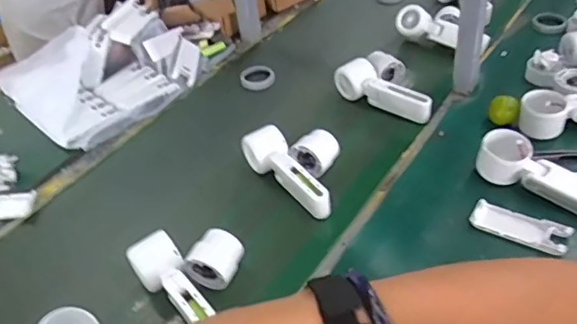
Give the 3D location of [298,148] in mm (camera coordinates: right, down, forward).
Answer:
(14, -18, 722)

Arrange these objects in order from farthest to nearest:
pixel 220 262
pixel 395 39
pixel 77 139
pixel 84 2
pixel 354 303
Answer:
pixel 84 2, pixel 395 39, pixel 77 139, pixel 220 262, pixel 354 303

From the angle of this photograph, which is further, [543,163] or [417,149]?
[417,149]

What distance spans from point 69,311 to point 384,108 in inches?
20.56

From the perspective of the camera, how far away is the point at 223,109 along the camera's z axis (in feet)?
3.116

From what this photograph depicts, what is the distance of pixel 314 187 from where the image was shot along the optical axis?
66.7 centimetres

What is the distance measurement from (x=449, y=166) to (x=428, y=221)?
0.319ft

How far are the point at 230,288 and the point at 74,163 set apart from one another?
0.351 meters

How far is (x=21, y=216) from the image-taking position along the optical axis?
2.448 feet

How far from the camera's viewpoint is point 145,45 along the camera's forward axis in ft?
3.113

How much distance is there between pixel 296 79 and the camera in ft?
3.142

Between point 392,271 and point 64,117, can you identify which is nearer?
point 392,271

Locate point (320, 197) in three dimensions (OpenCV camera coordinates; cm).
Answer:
(4.0, 4.4, 65.5)

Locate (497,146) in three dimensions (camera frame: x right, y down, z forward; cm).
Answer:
(26.0, -1.9, 64.1)

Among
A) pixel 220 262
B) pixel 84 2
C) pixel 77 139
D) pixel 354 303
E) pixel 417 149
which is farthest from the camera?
pixel 84 2

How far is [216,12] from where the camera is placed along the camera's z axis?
1.029 meters

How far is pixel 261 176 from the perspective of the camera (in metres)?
0.754

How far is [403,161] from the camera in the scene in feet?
2.345

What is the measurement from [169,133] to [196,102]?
7.3 centimetres

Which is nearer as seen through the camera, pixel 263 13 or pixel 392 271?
pixel 392 271

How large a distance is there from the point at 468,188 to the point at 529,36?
414 millimetres

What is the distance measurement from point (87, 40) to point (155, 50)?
5.69 inches

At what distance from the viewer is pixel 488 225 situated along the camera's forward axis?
60.7 cm
